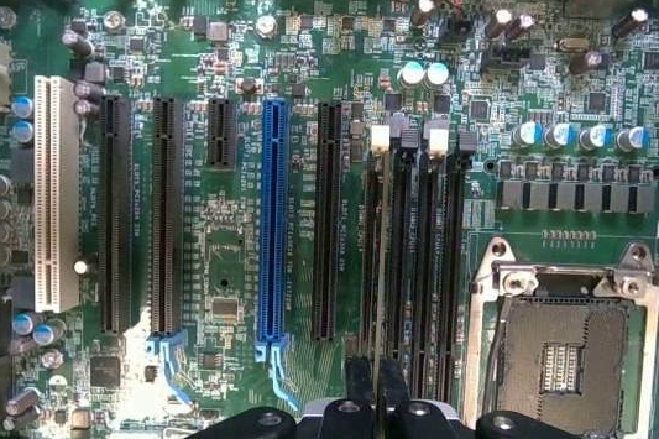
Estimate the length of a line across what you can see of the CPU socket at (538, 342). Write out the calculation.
Real size ≈ 7.8 cm
Opposite edges: (467, 337), (657, 351)
Apparent size = √((657 - 467)² + (351 - 337)²) = 191 px
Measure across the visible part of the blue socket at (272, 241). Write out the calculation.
Real size ≈ 9.1 cm
Opposite edges: (270, 345), (277, 98)
Apparent size = √((277 - 270)² + (345 - 98)²) = 247 px
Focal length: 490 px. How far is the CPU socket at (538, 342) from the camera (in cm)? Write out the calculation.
Distance from the camera = focal length × real size / apparent size = 490 × 7.8 / 191 = 20.0 cm
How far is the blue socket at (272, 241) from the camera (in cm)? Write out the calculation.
Distance from the camera = focal length × real size / apparent size = 490 × 9.1 / 247 = 18.1 cm
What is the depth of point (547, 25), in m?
0.185
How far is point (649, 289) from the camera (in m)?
0.190
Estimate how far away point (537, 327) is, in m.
0.191
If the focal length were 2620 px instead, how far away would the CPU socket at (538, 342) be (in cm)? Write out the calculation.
Distance from the camera = focal length × real size / apparent size = 2620 × 7.8 / 191 = 107.0 cm
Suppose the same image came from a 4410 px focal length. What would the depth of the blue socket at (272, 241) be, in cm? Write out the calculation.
Distance from the camera = focal length × real size / apparent size = 4410 × 9.1 / 247 = 162.5 cm
